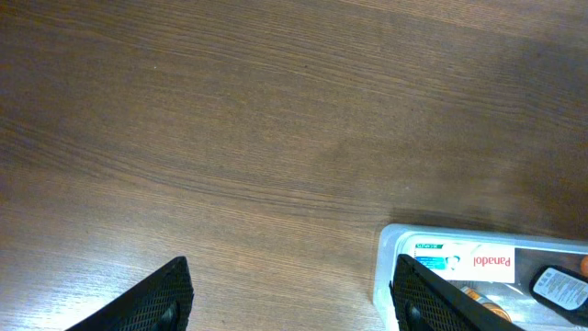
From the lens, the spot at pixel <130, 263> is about 366mm away.
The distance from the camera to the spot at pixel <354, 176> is 374mm.
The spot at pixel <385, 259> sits 369mm from the camera.
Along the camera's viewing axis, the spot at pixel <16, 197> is 364mm out.
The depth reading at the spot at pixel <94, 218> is 366mm.
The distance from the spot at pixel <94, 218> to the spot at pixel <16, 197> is 98mm.
